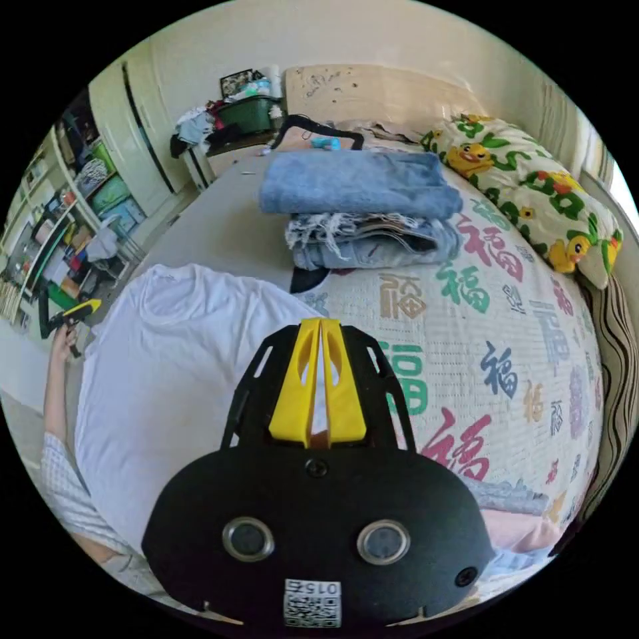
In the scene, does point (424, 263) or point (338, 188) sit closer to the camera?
point (338, 188)

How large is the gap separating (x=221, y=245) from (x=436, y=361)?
0.52 metres

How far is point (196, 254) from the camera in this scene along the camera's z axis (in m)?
0.40

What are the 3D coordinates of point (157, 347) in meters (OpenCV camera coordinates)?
(-0.318, 0.045, 0.282)

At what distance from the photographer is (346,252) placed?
28.7 cm

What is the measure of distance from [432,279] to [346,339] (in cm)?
30.3

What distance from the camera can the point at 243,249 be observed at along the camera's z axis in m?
0.39

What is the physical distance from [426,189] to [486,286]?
9.38 inches

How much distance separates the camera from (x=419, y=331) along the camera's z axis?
27.5 centimetres

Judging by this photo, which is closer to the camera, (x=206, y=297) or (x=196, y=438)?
(x=196, y=438)

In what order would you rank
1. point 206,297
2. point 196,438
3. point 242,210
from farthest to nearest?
point 242,210
point 206,297
point 196,438

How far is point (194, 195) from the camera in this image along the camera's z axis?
1.91 metres

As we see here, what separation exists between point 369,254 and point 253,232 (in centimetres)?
29.5

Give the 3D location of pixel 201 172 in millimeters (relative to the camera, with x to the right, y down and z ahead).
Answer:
(-1253, -1592, 1336)

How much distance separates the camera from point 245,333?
0.29m

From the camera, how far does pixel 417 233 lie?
229 millimetres

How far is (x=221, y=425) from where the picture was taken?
224 millimetres

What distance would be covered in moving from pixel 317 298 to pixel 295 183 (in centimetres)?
18.3

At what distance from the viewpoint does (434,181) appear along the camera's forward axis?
0.24 m

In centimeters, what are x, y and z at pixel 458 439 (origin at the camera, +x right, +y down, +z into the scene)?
(19.8, 16.5, 19.6)

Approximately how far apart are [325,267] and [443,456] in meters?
0.35

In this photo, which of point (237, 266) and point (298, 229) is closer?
point (298, 229)

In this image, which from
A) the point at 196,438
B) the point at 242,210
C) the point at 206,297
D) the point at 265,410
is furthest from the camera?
the point at 242,210
